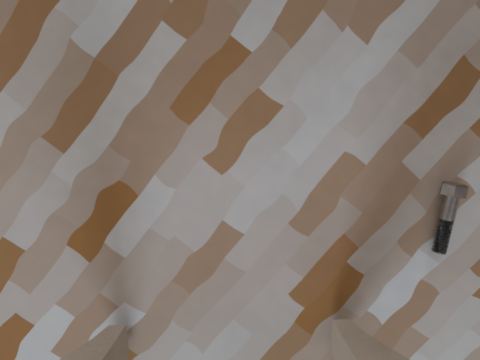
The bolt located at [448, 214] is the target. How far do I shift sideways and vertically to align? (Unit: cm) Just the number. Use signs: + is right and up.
[7.6, 4.8]

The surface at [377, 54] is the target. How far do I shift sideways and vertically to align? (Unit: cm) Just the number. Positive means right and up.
[5.0, 10.2]

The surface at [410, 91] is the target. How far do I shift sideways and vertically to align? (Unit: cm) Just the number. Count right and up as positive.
[6.2, 9.0]

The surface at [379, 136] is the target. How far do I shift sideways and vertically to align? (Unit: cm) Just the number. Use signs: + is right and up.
[5.2, 7.4]

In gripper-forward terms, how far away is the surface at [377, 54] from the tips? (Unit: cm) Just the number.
0.5

